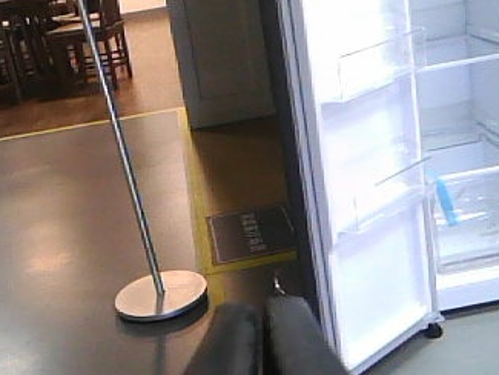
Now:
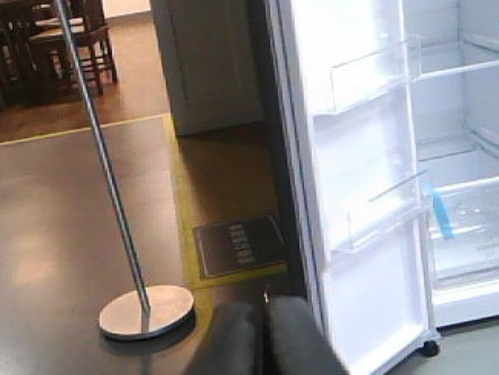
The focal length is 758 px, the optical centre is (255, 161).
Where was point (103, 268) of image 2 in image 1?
[119, 254]
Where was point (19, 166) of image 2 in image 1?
[36, 158]
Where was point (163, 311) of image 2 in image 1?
[177, 294]
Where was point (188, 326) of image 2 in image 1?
[201, 308]
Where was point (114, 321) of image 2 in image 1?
[129, 304]
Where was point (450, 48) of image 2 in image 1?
[457, 42]
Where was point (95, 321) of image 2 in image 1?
[112, 304]
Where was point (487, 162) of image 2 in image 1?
[491, 152]
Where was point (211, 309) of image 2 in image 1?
[221, 296]
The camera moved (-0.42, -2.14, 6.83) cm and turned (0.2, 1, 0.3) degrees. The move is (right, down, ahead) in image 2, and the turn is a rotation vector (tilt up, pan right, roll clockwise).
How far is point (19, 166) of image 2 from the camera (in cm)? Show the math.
Match in image 1: (36, 158)
Lens distortion: small
Without the rotation = (36, 158) rotated by (-0.2, -1, -0.3) degrees = (22, 162)
Shift in y = 162 - 166 = -4 px, too small to triangulate
Estimated depth ≈ 402.1 cm
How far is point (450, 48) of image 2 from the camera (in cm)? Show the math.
Match in image 1: (457, 42)
Lens distortion: small
Without the rotation = (457, 42) rotated by (-0.2, -1, -0.3) degrees = (442, 44)
Shift in x = 442 - 450 = -8 px, too small to triangulate
Estimated depth ≈ 211.5 cm
